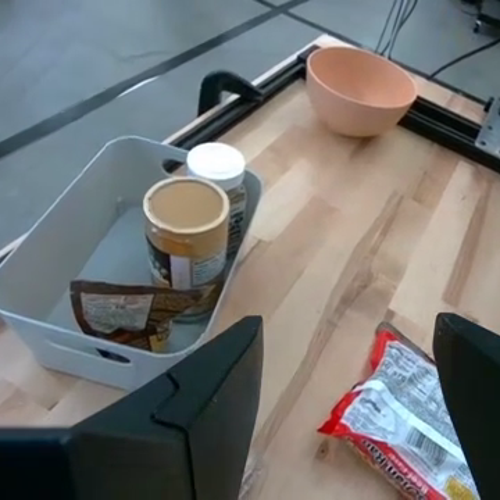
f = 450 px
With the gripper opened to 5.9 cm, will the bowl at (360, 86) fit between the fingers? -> Nope.
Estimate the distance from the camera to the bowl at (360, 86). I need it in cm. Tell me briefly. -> Looks like 64.1 cm.
